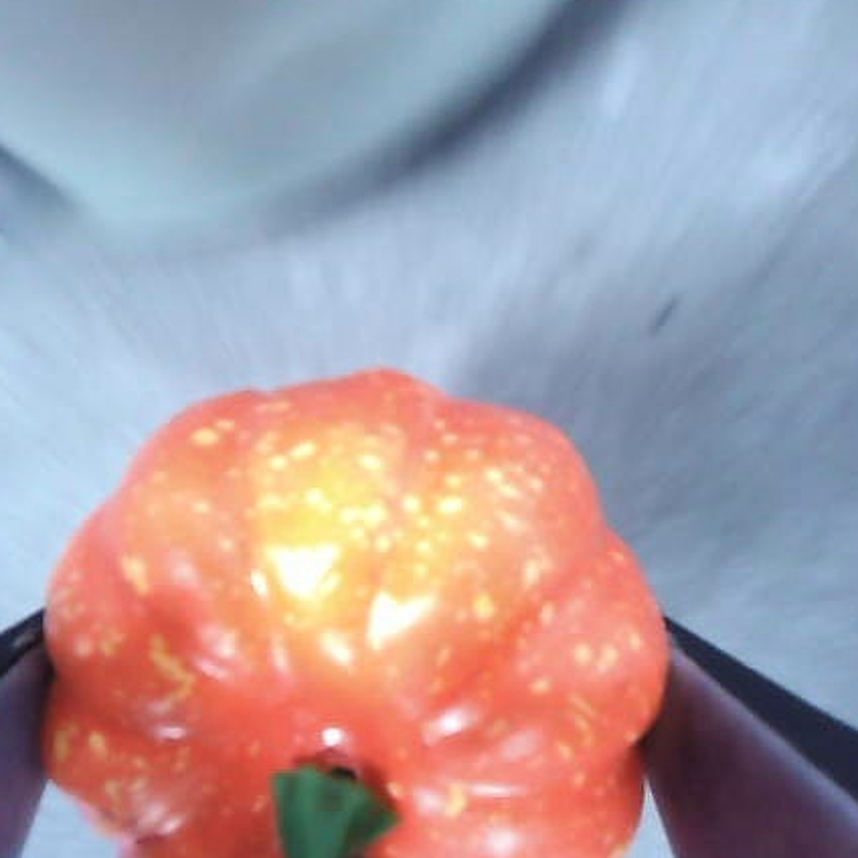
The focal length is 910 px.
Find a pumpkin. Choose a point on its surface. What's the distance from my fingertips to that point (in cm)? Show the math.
Where the fingertips would meet: at (346, 628), depth ≈ 13.4 cm
Pumpkin: at (357, 640), depth ≈ 9.0 cm
Ahead = object depth − fingertip depth = 9.0 − 13.4 = -4.4 cm
Right of the fingertips ≈ 0.1 cm
Down from the fingertips ≈ -0.7 cm
Distance = √(ahead² + right² + down²) = √((-4.4)² + 0.1² + (-0.7)²) = 4.5 cm
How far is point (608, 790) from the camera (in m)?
0.099
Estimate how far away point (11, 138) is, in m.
0.142
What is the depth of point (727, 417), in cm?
21.8
